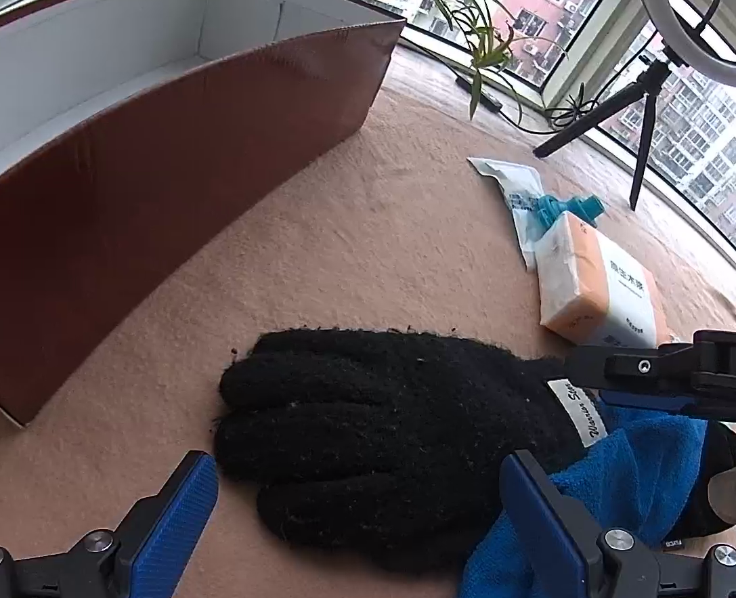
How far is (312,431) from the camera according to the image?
0.472ft

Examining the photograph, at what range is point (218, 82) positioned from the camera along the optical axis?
13.2cm

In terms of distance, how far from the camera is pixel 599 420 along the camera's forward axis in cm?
18.8

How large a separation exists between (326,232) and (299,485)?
14.6cm

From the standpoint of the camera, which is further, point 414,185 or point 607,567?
point 414,185

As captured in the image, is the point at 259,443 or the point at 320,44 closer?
the point at 259,443

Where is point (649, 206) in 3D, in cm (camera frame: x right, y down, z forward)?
(42.9, -15.3, 52.3)

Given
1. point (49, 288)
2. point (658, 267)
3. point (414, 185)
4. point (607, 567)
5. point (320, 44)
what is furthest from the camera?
point (658, 267)

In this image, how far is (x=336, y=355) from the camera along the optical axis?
17.2cm

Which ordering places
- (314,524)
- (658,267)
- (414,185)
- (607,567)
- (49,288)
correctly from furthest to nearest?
(658,267) > (414,185) > (314,524) > (49,288) > (607,567)

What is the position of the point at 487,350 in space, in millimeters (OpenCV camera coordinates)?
(60, 25, 201)

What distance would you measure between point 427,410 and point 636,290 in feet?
0.648

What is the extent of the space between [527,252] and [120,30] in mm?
354

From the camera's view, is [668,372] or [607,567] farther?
[668,372]

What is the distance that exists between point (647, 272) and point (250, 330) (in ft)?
0.977

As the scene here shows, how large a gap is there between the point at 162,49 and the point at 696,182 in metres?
0.826

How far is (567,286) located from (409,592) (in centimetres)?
19.1

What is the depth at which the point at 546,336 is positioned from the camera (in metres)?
0.255

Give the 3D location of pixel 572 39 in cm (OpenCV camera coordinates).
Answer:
(28.9, -37.9, 45.9)

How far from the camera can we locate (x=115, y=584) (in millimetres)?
54

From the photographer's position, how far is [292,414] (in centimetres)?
14.7

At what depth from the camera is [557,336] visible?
26.0cm

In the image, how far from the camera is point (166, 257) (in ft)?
0.574
